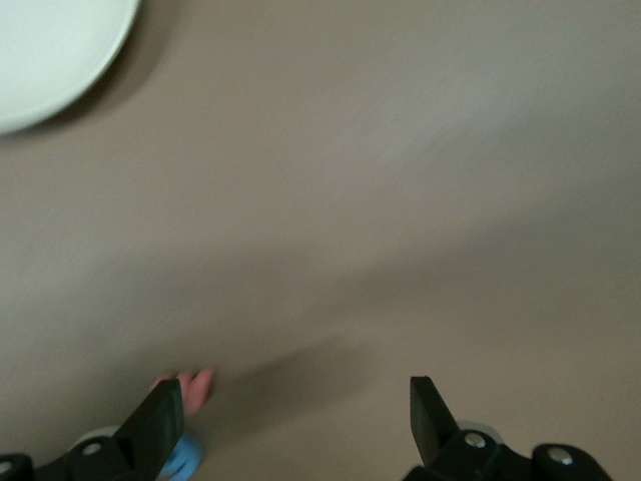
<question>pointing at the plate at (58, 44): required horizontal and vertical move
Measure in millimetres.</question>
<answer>left: 145 mm and up: 168 mm</answer>
